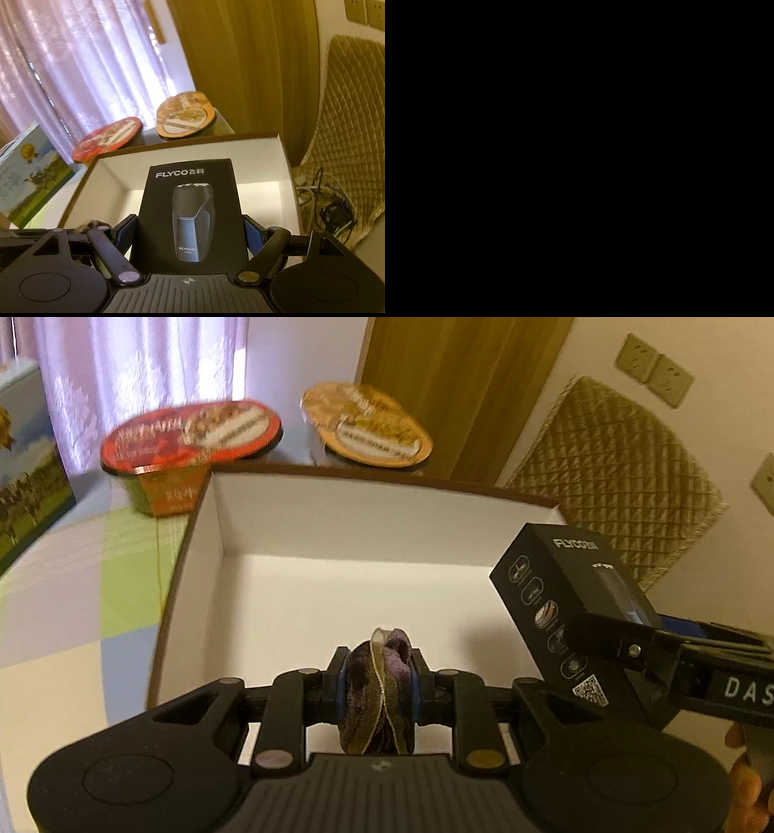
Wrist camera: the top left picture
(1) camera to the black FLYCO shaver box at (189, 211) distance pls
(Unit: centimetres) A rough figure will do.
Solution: It's roughly 11 cm from the lens.
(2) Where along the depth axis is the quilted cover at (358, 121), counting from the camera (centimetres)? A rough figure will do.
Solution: I'd estimate 45 cm.
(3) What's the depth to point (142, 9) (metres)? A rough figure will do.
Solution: It's 0.93 m away.
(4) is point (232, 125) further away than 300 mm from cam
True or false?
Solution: true
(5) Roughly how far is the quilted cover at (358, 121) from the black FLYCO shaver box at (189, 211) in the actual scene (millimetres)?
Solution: That's roughly 614 mm.
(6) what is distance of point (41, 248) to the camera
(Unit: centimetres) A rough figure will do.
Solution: 6 cm from the camera.
